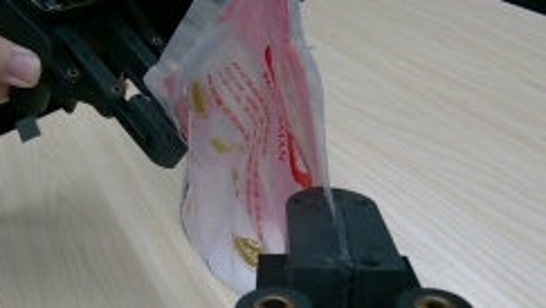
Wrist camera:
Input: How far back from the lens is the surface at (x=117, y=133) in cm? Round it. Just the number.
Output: 51
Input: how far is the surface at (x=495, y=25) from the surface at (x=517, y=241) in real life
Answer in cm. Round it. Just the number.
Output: 30
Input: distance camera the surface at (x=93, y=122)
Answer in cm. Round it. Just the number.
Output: 53
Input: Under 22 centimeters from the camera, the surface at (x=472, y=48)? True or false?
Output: false
